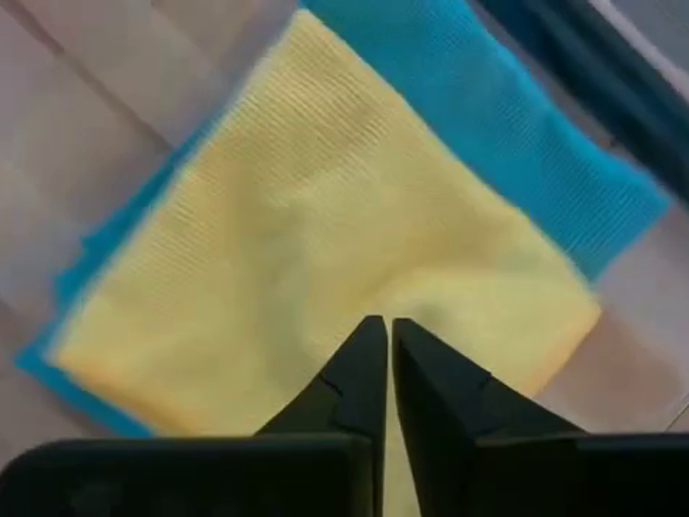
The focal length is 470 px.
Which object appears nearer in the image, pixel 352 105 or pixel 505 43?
pixel 352 105

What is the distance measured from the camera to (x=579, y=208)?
182 mm

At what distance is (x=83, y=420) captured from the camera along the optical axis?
0.660 feet

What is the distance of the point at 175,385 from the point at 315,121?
4.37 inches

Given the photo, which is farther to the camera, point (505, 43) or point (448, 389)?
point (505, 43)

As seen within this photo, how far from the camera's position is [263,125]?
0.164 metres

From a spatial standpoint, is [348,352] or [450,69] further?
[450,69]

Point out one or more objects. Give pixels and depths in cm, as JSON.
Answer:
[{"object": "yellow towel", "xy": [300, 246], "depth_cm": 17.5}, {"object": "blue towel", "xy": [516, 117], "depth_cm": 18.0}]

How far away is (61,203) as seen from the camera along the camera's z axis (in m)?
0.199

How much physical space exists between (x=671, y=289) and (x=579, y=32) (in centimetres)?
11.7

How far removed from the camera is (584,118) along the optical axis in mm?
196

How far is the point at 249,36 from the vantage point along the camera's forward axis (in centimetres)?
19.8

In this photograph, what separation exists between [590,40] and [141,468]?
0.221 m

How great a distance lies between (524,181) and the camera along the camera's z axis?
18.4 cm

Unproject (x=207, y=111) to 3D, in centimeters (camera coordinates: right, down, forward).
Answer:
(-5.8, -6.2, 19.8)

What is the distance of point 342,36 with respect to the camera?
18.4 centimetres

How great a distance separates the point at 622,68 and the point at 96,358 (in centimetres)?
23.4

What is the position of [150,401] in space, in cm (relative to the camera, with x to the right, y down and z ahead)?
(-7.3, 5.3, 17.6)
